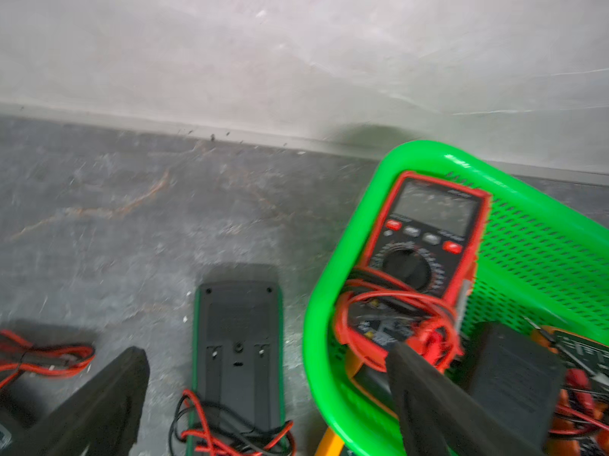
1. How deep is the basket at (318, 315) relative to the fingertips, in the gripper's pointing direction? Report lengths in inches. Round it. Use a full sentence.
Looking down the gripper's axis, the fingertips are behind the basket at (318, 315) by 3 in.
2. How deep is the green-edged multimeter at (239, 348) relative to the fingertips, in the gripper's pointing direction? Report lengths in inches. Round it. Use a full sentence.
Looking down the gripper's axis, the fingertips are behind the green-edged multimeter at (239, 348) by 4 in.
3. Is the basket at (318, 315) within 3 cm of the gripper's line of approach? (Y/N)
N.
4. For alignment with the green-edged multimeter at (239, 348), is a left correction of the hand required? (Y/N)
Y.
